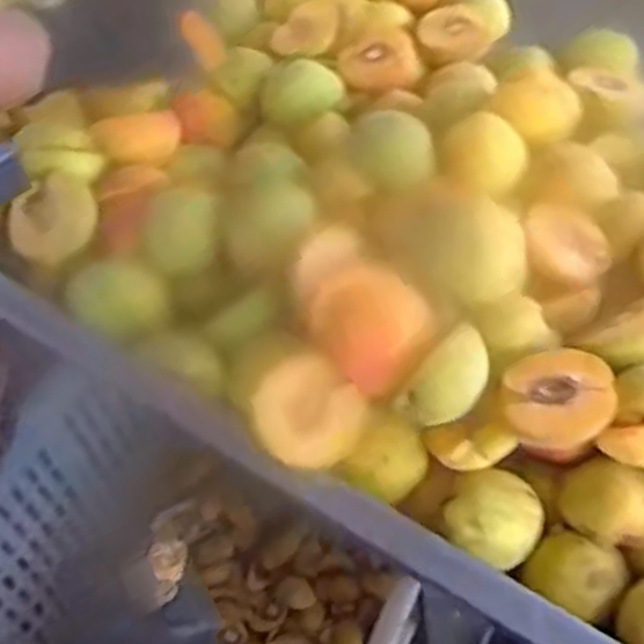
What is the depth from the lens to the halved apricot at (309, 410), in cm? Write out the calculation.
Opposite edges: (265, 373), (348, 454)
Real size across the view: about 6.3 cm
Size in the image = sqrt((348 - 265)^2 + (454 - 373)^2) = 116 px
Focal length: about 910 px
Distance from the camera = focal length * real size / size in the image = 910 * 6.3 / 116 = 49.4 cm
